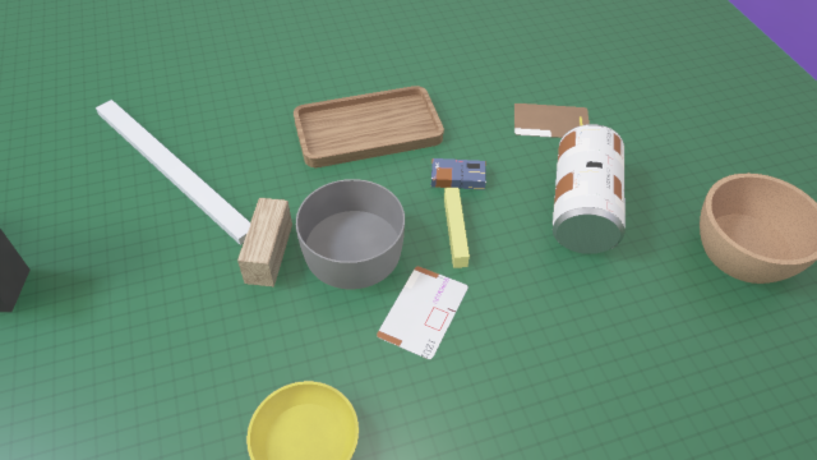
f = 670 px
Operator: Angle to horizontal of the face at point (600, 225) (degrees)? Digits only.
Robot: 90
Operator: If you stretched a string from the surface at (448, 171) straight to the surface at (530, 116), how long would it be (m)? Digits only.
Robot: 0.144
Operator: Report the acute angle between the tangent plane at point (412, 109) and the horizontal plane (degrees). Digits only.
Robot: 0
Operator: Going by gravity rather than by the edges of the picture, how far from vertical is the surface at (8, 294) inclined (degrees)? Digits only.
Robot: 0
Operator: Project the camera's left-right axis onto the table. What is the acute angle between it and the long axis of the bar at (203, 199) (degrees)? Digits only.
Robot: 44
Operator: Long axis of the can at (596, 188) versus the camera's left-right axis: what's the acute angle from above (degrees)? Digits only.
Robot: 79
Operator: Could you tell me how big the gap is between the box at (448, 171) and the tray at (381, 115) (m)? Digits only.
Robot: 0.030
